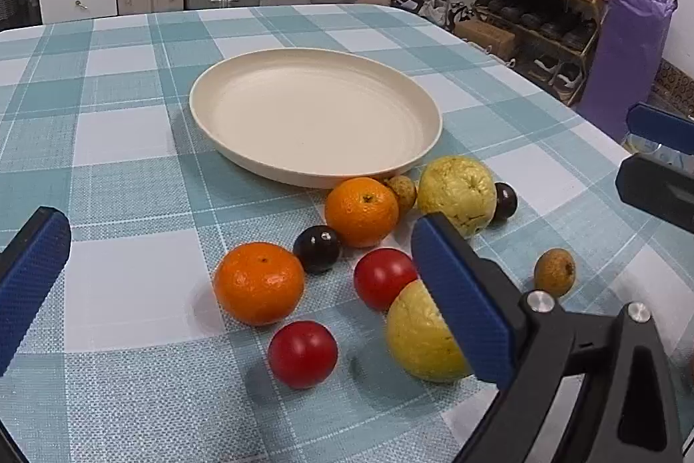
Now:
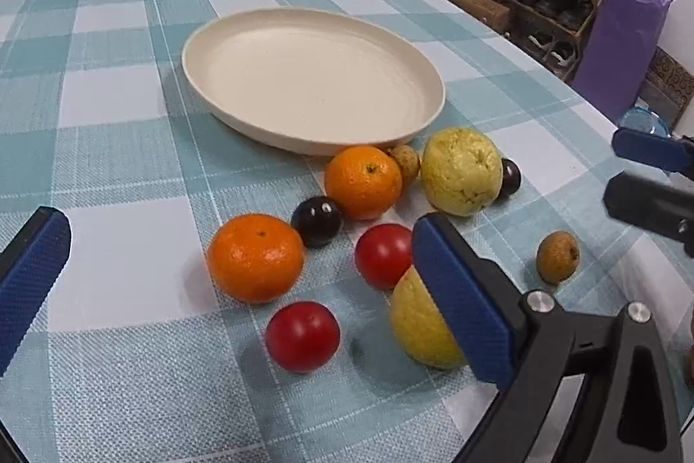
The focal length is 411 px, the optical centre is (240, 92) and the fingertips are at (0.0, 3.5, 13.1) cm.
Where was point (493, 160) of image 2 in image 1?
[486, 184]
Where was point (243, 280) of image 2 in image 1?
[247, 303]
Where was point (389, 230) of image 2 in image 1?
[386, 255]
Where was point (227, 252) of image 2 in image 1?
[231, 278]
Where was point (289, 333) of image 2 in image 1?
[289, 351]
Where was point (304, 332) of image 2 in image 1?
[303, 349]
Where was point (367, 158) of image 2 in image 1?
[364, 189]
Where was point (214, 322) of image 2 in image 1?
[220, 344]
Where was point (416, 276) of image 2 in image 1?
[413, 287]
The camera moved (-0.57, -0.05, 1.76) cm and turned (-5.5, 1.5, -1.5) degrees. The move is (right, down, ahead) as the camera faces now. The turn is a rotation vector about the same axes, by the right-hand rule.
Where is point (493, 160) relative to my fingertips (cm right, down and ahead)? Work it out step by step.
In image 1: (486, 184)
Lens distortion: too large to triangulate
Estimated depth ≈ 21.6 cm
Right of the camera ≈ 15.7 cm
Down from the camera ≈ 4.2 cm
From the fingertips = (right, down, depth) − fingertips = (15.7, 4.2, 21.6) − (0.0, 3.5, 13.1) = (15.7, 0.7, 8.5) cm
Would closing now pinch that exact spot? no
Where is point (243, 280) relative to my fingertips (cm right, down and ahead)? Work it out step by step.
In image 1: (247, 303)
Lens distortion: too large to triangulate
Estimated depth ≈ 17.4 cm
Right of the camera ≈ 0.2 cm
Down from the camera ≈ 8.6 cm
From the fingertips = (right, down, depth) − fingertips = (0.2, 8.6, 17.4) − (0.0, 3.5, 13.1) = (0.2, 5.1, 4.3) cm
Would closing now pinch that exact spot? no
